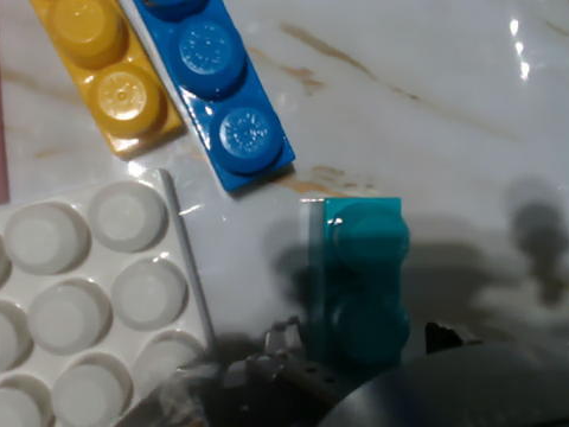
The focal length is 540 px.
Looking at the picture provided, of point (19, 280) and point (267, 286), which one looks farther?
point (267, 286)

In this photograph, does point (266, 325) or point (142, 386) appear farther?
point (266, 325)

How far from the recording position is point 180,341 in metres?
0.210

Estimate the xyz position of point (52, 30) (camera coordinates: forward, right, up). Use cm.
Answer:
(20.0, -8.7, 6.9)

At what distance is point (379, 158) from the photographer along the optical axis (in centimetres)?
25.1

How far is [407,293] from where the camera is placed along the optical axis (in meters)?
0.254

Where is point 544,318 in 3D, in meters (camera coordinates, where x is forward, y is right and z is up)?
(0.262, 0.125, -0.050)

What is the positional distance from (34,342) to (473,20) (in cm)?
23.9

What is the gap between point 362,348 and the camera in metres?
0.187

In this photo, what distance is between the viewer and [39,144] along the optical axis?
9.22 inches

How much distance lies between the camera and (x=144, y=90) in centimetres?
20.1

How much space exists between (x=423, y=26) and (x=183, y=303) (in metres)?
0.166

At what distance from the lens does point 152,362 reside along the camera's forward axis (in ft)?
0.684

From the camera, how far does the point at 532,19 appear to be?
258mm

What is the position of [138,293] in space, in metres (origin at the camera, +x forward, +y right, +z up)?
(0.202, -0.055, -0.030)

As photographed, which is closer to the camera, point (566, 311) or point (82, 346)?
point (82, 346)

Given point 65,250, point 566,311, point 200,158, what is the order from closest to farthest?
point 65,250 → point 200,158 → point 566,311

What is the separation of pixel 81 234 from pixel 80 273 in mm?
18

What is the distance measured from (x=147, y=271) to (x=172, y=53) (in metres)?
0.081

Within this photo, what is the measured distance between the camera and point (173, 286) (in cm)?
20.4

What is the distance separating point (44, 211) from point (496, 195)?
7.82 inches

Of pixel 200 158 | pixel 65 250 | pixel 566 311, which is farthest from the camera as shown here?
pixel 566 311
